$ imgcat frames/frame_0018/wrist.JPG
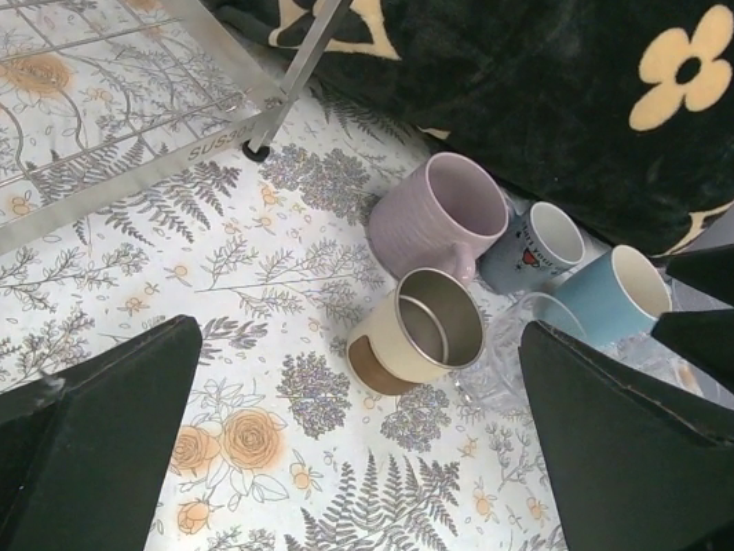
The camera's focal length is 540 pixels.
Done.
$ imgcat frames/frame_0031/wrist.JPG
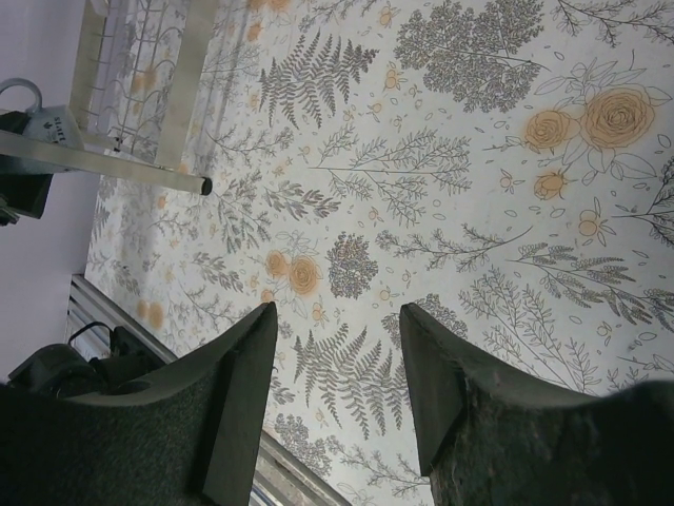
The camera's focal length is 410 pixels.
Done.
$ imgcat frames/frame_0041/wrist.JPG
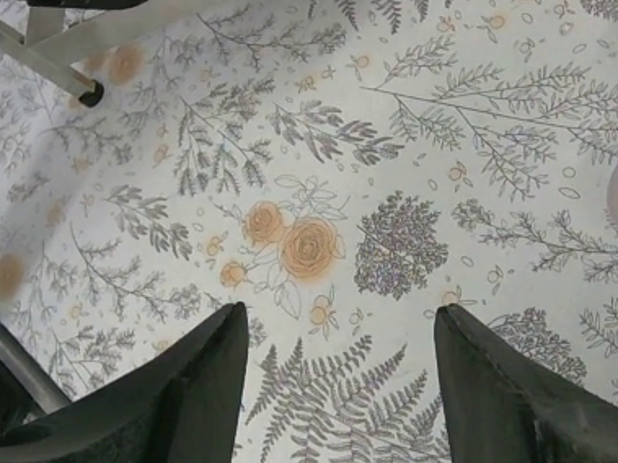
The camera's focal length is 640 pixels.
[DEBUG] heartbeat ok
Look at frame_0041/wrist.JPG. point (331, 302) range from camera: 37.5cm
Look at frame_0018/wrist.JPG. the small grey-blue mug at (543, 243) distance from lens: 47.9cm
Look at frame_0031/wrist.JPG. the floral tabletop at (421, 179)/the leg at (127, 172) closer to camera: the floral tabletop
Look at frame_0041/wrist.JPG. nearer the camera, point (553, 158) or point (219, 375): point (219, 375)
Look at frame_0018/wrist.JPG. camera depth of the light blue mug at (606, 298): 49.7cm
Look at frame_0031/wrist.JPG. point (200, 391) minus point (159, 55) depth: -52.4cm
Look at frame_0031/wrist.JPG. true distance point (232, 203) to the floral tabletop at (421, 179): 24.6cm
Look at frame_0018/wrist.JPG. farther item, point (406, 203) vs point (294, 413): point (406, 203)
